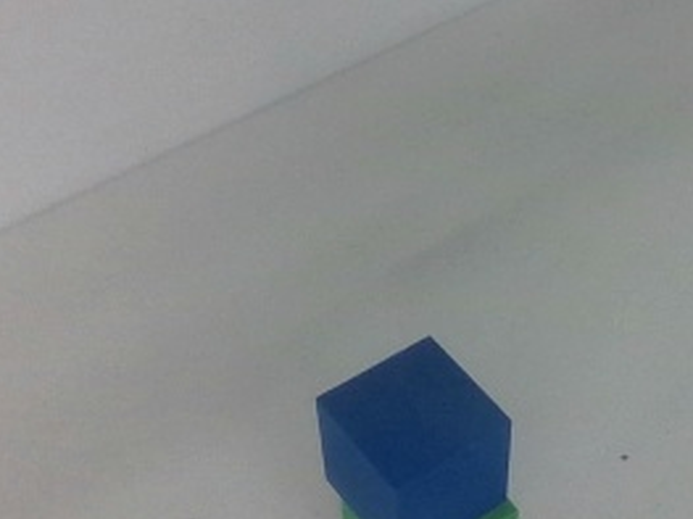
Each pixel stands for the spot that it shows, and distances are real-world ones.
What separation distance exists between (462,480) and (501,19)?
51.6cm

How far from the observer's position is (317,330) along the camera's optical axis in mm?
664

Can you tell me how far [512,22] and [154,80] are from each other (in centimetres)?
26.6

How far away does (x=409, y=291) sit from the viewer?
683 millimetres

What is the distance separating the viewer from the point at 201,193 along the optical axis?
29.39 inches

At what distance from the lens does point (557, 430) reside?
0.599 m

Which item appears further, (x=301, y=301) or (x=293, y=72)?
(x=293, y=72)

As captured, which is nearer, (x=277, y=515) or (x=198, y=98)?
(x=277, y=515)

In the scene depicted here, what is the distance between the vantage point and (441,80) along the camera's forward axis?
0.817 metres

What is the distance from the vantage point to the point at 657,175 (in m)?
0.726

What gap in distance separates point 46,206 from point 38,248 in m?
0.035

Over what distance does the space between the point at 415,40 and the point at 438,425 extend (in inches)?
19.14

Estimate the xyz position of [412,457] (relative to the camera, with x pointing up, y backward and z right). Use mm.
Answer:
(-67, -404, 22)

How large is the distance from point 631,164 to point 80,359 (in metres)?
0.345

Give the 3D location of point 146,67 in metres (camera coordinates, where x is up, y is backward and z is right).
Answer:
(0.112, -0.730, -0.115)

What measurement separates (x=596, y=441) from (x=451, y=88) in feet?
1.005

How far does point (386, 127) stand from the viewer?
0.786 metres

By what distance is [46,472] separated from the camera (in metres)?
0.603

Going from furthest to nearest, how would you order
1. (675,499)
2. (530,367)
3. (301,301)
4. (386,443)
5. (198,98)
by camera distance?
(198,98) > (301,301) > (530,367) > (675,499) > (386,443)

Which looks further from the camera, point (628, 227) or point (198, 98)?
point (198, 98)

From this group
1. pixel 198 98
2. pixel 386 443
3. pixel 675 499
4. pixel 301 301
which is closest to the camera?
pixel 386 443

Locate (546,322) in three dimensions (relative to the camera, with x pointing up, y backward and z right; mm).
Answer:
(-35, -652, 110)

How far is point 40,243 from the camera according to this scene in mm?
719
